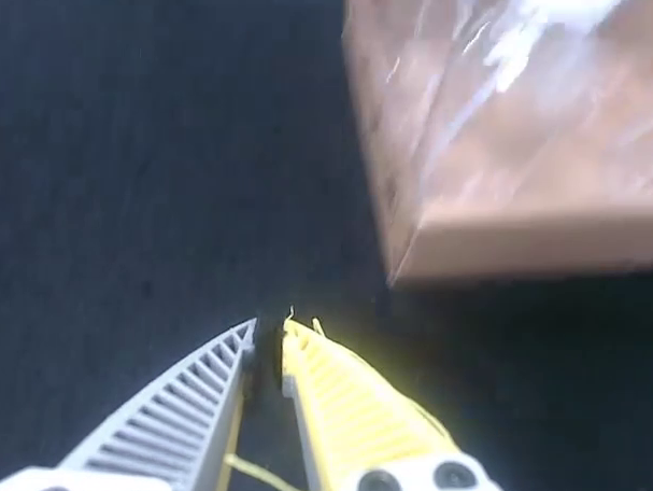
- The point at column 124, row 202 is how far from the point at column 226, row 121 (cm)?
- It's about 6.2 cm.
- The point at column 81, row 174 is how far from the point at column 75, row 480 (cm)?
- It's about 18.0 cm.
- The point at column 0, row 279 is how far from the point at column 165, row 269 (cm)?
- It's about 6.7 cm.
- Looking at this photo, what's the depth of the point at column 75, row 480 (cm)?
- Roughly 7.0 cm from the viewpoint.
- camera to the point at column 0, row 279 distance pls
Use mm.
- 197 mm from the camera.
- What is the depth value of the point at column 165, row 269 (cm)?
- Close to 20.0 cm.
